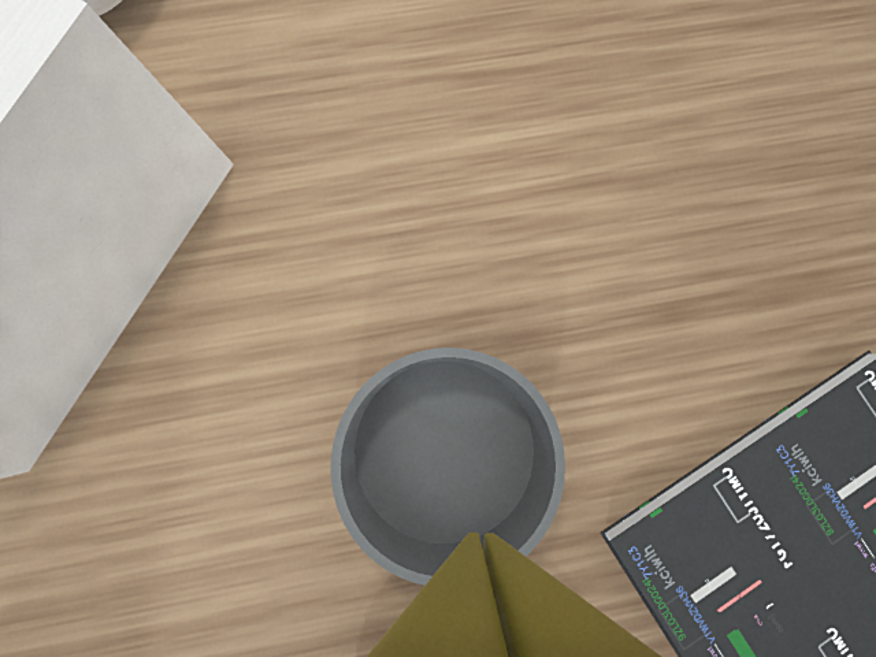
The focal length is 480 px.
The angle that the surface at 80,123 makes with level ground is 90°.
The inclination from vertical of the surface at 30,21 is 90°.
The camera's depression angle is 85°.
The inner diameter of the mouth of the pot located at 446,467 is 107 millimeters.
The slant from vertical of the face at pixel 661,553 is 90°.
